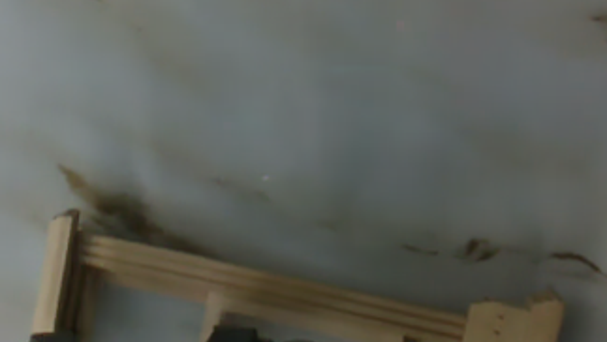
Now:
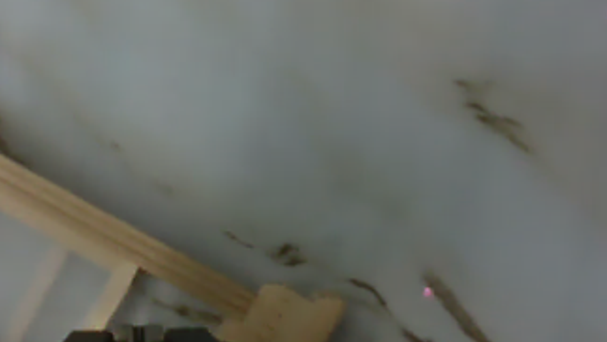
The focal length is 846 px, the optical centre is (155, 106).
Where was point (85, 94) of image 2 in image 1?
[219, 158]
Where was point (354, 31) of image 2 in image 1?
[462, 6]
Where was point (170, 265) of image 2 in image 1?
[356, 298]
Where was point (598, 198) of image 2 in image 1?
out of view
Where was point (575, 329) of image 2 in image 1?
out of view
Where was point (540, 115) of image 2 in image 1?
out of view
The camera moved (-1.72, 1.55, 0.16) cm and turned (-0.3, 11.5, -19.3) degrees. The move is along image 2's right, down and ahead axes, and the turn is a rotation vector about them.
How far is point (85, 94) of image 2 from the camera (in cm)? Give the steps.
In image 1: (219, 158)
Lens distortion: small
With the camera's turn undone = (219, 158) rotated by (0.3, -11.5, 19.3) degrees = (31, 144)
Parallax in x = 31 - 85 = -54 px
Pixels from centre = 31 - 155 = -124 px
Depth = (focal length * move right - pixels from centre * move ahead) / parallax = (846 * (-1.72) - (-124) * 0.16) / (-54) = (-1455.12 - (-19.84)) / (-54) = -1435.28 / (-54) = 26.6 cm
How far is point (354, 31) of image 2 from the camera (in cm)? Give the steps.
In image 1: (462, 6)
Lens distortion: small
With the camera's turn undone = (462, 6) rotated by (0.3, -11.5, 19.3) degrees = (299, 81)
Parallax in x = 299 - 354 = -55 px
Pixels from centre = 299 - 155 = 144 px
Depth = (focal length * move right - pixels from centre * move ahead) / parallax = (846 * (-1.72) - 144 * 0.16) / (-55) = (-1455.12 - 23.04) / (-55) = -1478.16 / (-55) = 26.9 cm
